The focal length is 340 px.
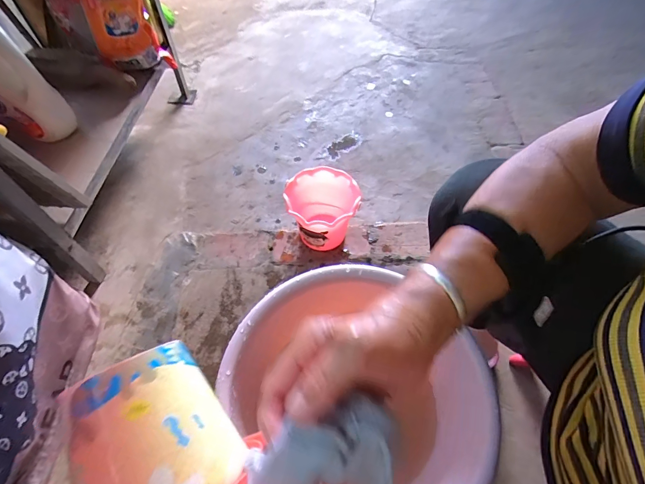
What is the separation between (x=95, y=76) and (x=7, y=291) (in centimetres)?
86.9

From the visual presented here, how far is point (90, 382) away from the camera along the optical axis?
0.854 feet

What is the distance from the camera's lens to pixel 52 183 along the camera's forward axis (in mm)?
605

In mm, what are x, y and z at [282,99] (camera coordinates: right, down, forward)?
(-145, -520, 1253)

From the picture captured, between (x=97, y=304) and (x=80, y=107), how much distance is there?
78.9cm

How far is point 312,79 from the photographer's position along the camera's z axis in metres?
1.330

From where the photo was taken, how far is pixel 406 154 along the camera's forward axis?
1068mm

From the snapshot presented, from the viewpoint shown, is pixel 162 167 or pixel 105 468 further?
pixel 162 167

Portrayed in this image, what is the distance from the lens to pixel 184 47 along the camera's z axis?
144.0 centimetres

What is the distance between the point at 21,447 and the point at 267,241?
566mm

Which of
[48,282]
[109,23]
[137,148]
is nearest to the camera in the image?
[48,282]

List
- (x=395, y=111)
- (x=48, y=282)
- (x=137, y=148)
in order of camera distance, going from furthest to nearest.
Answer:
(x=395, y=111) → (x=137, y=148) → (x=48, y=282)

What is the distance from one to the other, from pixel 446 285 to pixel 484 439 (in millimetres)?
223

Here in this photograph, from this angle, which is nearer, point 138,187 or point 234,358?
point 234,358

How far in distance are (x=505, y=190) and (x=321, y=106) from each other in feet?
3.465

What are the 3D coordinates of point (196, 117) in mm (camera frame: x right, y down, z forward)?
(-435, -431, 1185)

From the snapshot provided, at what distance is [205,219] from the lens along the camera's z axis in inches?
36.25

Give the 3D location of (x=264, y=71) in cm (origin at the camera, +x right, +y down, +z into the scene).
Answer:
(-22.4, -66.3, 133.6)

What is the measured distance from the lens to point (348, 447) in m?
0.205

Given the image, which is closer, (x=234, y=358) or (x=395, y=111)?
(x=234, y=358)

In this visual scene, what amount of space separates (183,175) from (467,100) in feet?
3.328

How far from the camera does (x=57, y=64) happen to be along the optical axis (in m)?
1.050

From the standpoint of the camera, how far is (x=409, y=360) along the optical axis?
8.58 inches
